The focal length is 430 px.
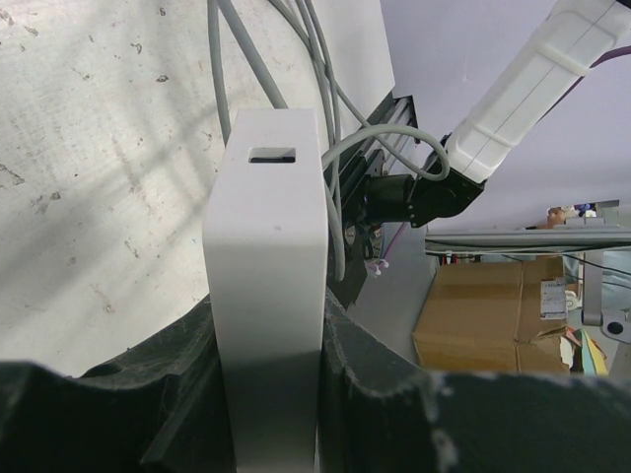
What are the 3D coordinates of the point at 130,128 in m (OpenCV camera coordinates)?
(-0.113, -0.066, 0.253)

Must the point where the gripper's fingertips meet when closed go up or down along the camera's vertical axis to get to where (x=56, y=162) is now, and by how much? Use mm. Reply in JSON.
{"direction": "up", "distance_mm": 57}

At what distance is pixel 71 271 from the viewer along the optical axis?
0.22 meters

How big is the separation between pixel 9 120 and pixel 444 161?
395 mm

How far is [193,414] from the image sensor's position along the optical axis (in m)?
0.07

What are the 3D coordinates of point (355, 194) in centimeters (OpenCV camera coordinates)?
(5.0, -5.3, 54.6)

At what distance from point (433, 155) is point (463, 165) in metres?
0.04

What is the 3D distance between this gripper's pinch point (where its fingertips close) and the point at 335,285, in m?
0.36

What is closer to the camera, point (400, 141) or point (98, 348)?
point (98, 348)

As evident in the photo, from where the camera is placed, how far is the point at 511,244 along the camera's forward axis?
0.85 meters

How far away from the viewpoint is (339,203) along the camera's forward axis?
0.50 metres

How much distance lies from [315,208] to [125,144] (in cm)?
21.1

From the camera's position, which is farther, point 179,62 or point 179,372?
point 179,62

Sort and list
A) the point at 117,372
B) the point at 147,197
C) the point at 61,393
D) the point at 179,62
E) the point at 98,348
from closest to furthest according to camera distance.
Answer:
the point at 61,393, the point at 117,372, the point at 98,348, the point at 147,197, the point at 179,62

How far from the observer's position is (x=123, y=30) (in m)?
0.25

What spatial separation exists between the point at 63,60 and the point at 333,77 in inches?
12.81

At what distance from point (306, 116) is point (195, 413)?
0.262 feet

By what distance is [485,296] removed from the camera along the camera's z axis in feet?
2.77

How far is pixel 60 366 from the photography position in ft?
0.69

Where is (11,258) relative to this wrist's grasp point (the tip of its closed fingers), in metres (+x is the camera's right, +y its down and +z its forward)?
(-0.129, -0.008, 0.042)

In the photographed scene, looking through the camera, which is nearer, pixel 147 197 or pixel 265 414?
pixel 265 414

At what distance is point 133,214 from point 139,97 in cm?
7.3

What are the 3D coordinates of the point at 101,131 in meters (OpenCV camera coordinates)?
(-0.122, -0.060, 0.235)

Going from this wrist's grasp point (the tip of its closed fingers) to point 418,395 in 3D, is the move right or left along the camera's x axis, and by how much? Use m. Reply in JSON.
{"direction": "right", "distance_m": 0.022}

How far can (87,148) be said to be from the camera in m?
0.23

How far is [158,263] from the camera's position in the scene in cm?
27.0

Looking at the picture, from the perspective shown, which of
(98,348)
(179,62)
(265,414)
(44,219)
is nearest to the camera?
(265,414)
